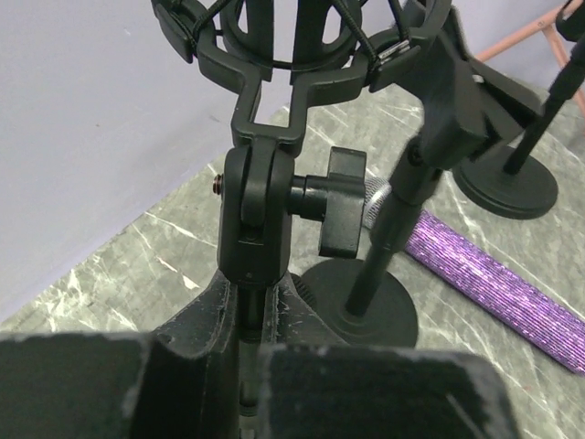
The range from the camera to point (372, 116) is 53 cm.
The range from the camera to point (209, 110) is 41 cm.
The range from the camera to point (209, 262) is 35 cm.
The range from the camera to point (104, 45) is 28 cm.
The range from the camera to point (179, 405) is 4 cm.
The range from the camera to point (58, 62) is 25 cm.
